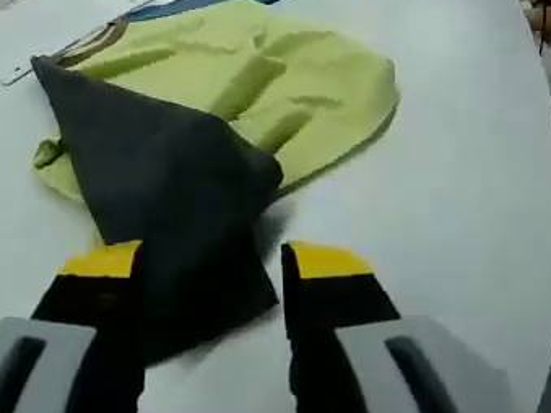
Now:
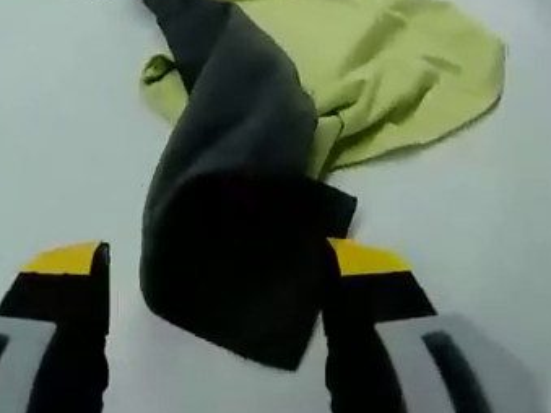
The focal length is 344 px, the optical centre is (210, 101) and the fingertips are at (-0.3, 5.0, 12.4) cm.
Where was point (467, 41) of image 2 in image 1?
[347, 70]
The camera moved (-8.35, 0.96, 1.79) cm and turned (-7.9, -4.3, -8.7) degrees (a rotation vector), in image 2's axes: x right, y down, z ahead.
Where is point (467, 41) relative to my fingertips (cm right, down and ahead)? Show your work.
Same point in image 1: (347, 70)
Lens distortion: too large to triangulate
Depth ≈ 23.2 cm
Right of the camera ≈ 22.2 cm
Down from the camera ≈ -5.2 cm
From the fingertips = (right, down, depth) − fingertips = (22.2, -5.2, 23.2) − (-0.3, 5.0, 12.4) = (22.5, -10.2, 10.8) cm
Would the fingertips close on that exact spot? no
